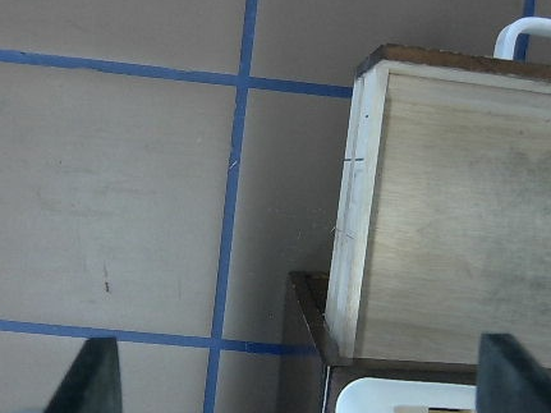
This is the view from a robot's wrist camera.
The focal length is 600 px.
Operator: Would pixel (477, 232) be more than 0.24 m from the camera in this shot?
Robot: Yes.
Operator: What's the z-distance of pixel (330, 251) from the camera? Use meters. No need to be exact. Just the number.
Robot: 0.54
Operator: Between pixel (490, 251) and pixel (160, 58), which is further from where the shot was taken?
Robot: pixel (160, 58)
Operator: Is distance camera to pixel (329, 194) smaller than 1 m?
Robot: Yes.
Operator: In this picture, how far from the camera is pixel (187, 40)? Use meters. No need to be exact. Just the number.
Robot: 0.51
Operator: What's the z-distance of pixel (1, 325) from the camera? Use meters. No need to be exact. Just the number.
Robot: 0.53
Operator: how far away is pixel (329, 194) from pixel (330, 251)
Use meters. No need to be exact. Just the number.
Robot: 0.05
